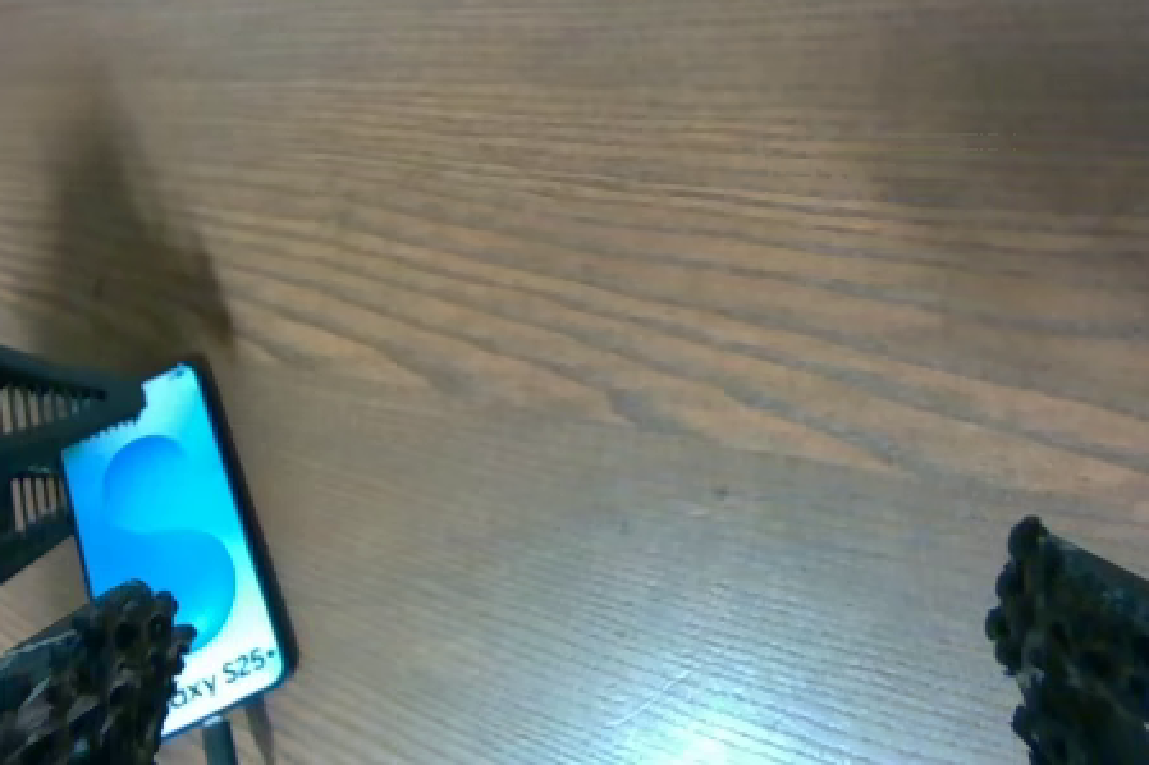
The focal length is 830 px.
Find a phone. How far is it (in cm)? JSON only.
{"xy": [165, 520], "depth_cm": 36.0}
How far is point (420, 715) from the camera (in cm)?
32.3
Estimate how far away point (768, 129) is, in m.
0.306
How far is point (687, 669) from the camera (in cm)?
28.4
